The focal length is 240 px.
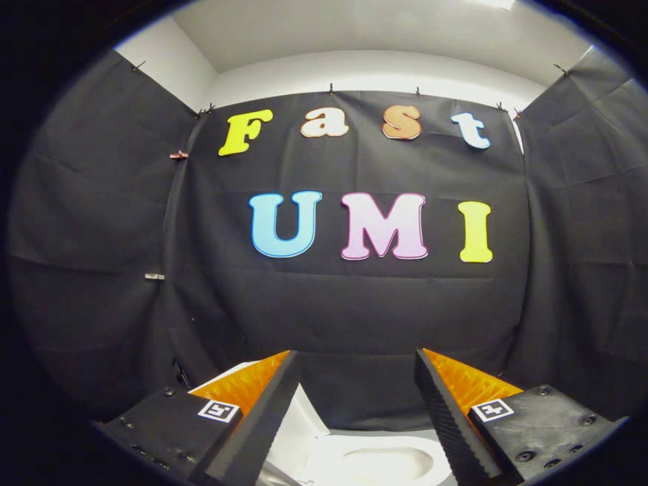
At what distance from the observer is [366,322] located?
0.93 m

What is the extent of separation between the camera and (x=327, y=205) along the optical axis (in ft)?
3.37

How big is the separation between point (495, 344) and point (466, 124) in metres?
1.35

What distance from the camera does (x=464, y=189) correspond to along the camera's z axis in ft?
3.06

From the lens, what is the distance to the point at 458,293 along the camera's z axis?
876 millimetres

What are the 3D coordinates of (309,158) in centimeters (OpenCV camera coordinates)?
(-8.2, -46.2, 107.9)

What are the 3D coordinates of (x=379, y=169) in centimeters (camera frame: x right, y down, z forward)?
(24.3, -38.9, 101.8)

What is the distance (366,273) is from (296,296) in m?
0.32

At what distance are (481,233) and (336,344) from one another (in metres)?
0.86

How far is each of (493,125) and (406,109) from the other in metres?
0.53

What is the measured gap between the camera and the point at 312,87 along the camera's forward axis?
1.17 m

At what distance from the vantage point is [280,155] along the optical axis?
1097mm

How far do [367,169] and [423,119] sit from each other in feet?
1.62

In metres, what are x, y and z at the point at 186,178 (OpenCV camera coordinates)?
(-0.812, -0.424, 1.149)

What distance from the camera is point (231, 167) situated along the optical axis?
3.692 feet

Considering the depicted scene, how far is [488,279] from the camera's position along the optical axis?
33.68 inches

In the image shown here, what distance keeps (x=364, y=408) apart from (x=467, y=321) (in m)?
0.72

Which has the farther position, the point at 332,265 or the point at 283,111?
the point at 283,111

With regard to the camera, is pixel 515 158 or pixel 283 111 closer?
pixel 515 158

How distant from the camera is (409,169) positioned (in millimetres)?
996

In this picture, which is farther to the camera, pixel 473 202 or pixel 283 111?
pixel 283 111
